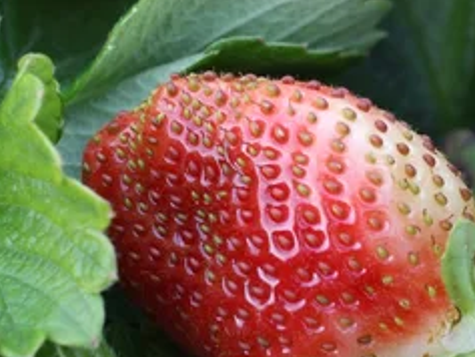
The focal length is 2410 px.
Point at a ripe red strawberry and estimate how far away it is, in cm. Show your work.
Position in the image: (289, 235)
Edge pixels: (109, 127), (473, 347)
Apparent size = √((473 − 109)² + (347 − 127)²) = 425 px
Real size ≈ 3.9 cm
Distance = focal length × real size ÷ apparent size = 2410 × 3.9 ÷ 425 = 22.1 cm
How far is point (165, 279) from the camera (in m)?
0.224
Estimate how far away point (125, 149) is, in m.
0.221
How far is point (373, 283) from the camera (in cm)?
21.5
